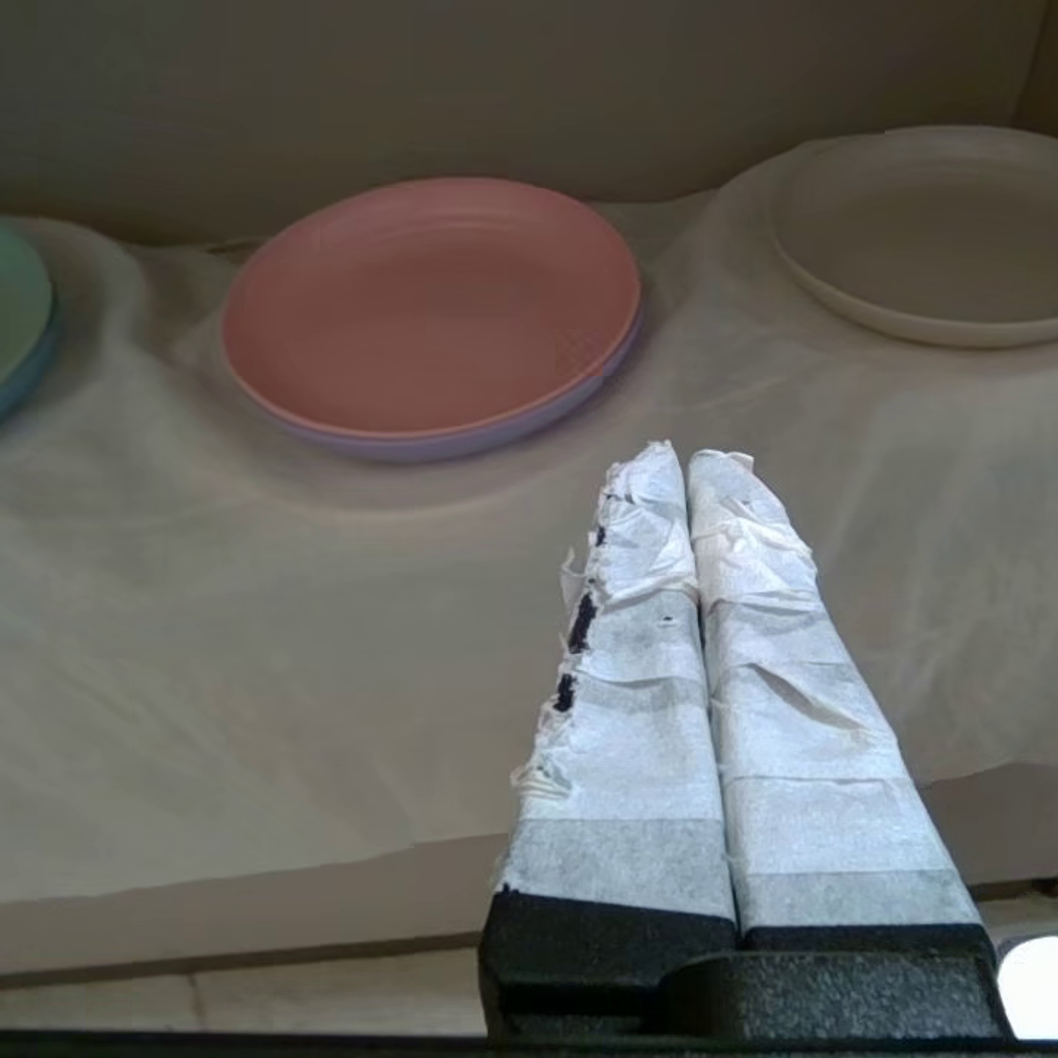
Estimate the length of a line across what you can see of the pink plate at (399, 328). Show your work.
Real size ≈ 19.5 cm
Edges: (235, 378), (634, 257)
Size in the image = √((634 - 235)² + (378 - 257)²) = 417 px
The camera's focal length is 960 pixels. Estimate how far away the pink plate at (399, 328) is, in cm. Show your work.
Depth = focal length · real size / size in the image = 960 · 19.5 / 417 = 44.9 cm
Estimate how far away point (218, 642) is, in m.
0.40
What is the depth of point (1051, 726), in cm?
49.1
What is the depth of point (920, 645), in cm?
45.2
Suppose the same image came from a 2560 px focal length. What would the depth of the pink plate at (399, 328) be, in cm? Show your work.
Depth = focal length · real size / size in the image = 2560 · 19.5 / 417 = 119.7 cm
